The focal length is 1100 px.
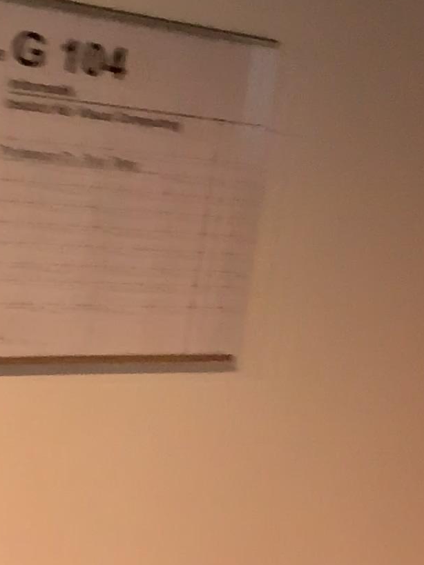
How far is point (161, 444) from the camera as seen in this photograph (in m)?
0.73

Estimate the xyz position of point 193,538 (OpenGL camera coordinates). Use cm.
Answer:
(-1, -17, -76)

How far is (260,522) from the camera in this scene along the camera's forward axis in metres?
0.79

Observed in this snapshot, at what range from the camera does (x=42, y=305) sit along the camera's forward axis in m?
0.66

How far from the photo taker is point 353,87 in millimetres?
753

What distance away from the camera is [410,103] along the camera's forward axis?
0.78m

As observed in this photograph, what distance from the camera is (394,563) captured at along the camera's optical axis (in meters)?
0.88

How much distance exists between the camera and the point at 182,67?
26.7 inches

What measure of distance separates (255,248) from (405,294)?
0.48ft

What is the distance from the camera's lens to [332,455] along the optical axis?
2.68 ft

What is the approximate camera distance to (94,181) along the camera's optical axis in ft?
2.17

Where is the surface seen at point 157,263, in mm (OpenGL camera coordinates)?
(-35, 12, -695)

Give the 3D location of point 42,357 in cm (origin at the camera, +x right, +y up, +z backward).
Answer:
(-10, -4, -67)
